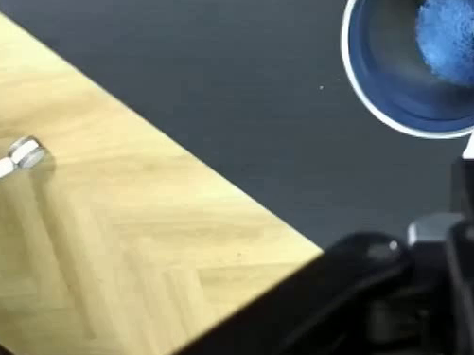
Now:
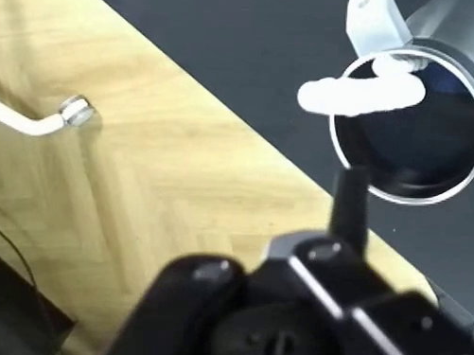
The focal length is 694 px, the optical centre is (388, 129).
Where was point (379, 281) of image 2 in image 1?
on the gripper
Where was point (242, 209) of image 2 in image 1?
[208, 242]
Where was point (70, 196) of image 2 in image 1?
[26, 242]
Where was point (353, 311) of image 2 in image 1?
on the gripper
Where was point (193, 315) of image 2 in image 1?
on the gripper
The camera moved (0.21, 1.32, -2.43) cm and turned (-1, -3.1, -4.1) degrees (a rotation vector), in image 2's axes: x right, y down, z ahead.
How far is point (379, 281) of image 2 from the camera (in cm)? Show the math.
Match in image 1: it moves with the camera, so can't triangulate
Depth ≈ 11.2 cm
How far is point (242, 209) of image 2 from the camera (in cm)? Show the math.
Match in image 1: (208, 242)
Lens distortion: small
With the camera's turn undone = (208, 242) rotated by (1, 3.1, 4.1) degrees = (241, 217)
Parallax in y = 217 - 209 = 8 px, too small to triangulate
Depth ≈ 162.5 cm
